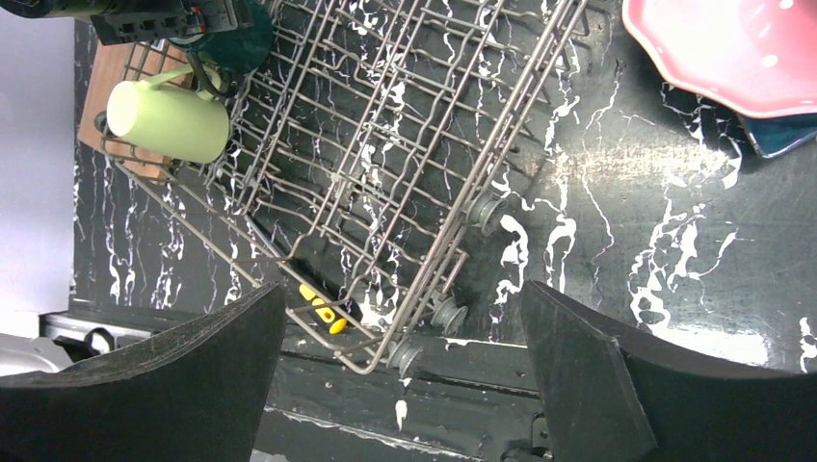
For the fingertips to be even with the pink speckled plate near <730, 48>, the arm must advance 6.8 in.
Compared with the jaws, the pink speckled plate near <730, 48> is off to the right.
